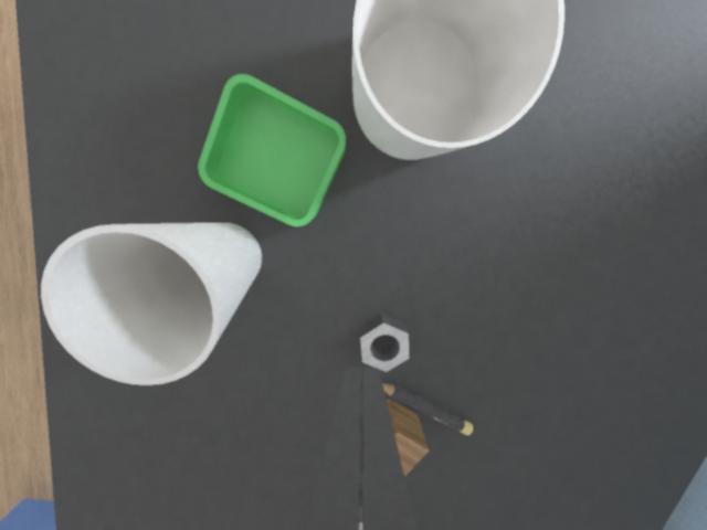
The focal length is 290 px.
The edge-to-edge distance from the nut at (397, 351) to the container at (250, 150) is 0.10m.
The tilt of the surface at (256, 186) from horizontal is 0°.
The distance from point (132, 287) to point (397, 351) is 0.19m.
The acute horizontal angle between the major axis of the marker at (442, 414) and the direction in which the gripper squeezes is 31°.
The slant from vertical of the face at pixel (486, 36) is 2°.
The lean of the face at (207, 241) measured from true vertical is 6°.
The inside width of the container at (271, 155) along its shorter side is 0.07m.
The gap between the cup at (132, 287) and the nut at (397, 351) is 0.09m.
